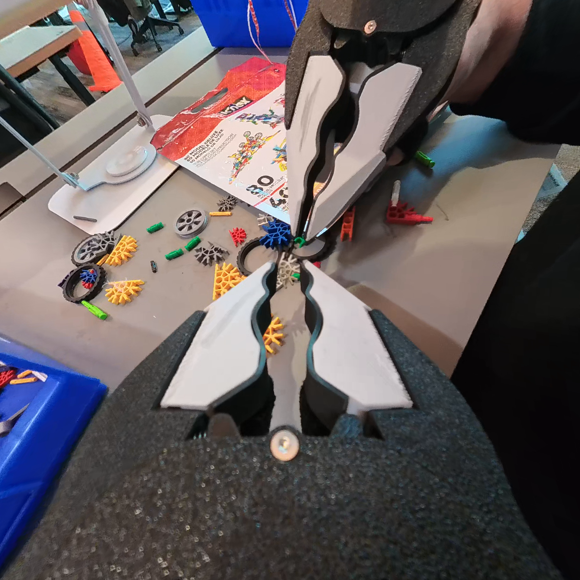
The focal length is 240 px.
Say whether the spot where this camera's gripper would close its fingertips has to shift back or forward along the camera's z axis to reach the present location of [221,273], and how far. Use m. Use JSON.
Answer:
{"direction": "forward", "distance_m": 0.073}

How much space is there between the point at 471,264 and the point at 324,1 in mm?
188

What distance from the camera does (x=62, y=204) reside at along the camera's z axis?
340 mm

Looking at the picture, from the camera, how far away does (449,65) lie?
117mm

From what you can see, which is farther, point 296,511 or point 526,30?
point 526,30

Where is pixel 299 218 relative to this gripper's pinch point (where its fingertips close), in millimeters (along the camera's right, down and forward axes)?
(6, -30, 4)

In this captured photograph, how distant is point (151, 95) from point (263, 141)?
13.56 inches

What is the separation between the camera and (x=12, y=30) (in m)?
0.206

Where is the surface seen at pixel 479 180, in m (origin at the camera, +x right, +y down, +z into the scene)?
(0.169, -0.097, 0.216)

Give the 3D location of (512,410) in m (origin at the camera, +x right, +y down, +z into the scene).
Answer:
(0.124, 0.067, 0.135)

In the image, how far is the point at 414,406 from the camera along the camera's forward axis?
6.3 centimetres

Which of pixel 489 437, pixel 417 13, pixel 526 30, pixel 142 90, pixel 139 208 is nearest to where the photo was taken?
pixel 417 13

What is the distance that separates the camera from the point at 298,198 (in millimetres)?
151

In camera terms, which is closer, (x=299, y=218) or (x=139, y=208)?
(x=299, y=218)

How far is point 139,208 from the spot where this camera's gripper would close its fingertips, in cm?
25.7

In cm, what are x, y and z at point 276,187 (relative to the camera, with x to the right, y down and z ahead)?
(-1.4, -11.0, 26.0)

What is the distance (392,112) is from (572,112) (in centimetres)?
18.2

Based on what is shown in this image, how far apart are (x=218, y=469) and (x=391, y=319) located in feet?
0.516

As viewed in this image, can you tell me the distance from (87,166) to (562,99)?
558mm

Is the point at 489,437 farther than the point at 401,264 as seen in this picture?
No

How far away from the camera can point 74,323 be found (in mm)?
239

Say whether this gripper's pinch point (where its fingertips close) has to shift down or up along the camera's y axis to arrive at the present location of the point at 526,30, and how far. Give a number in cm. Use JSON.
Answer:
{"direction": "up", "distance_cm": 16.2}

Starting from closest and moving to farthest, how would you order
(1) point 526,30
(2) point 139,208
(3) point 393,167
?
(1) point 526,30
(3) point 393,167
(2) point 139,208

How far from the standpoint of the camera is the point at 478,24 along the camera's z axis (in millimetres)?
146

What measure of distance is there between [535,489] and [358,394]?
5.03 inches

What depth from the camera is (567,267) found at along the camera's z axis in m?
0.145

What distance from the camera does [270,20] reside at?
1.339 feet
